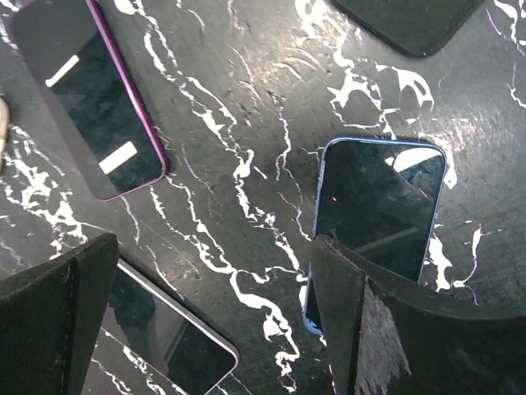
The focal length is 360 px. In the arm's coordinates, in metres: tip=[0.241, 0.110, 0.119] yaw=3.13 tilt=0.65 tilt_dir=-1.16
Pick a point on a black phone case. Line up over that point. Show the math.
Black phone case: at (415, 25)
Going straight down, the gripper lands at: (263, 183)
Gap right in the picture ≈ 0.084 m
Gap up in the picture ≈ 0.096 m
Picture right, in the arm's axes = (cos(yaw), sin(yaw)) = (cos(3.13), sin(3.13)) = (-1.000, 0.012)
Picture up, in the arm's axes = (-sin(yaw), cos(yaw)) = (-0.012, -1.000)
Move = gap right · picture right + gap up · picture up = 0.084 · (-1.000, 0.012) + 0.096 · (-0.012, -1.000) = (-0.085, -0.095) m
Target = tip + move = (0.241, 0.110) + (-0.085, -0.095) = (0.156, 0.015) m
Length of the move = √((-0.085)² + (-0.095)²) = 0.127 m
Lined up already (within 0.02 m)? 0.127 ≥ 0.02, so no
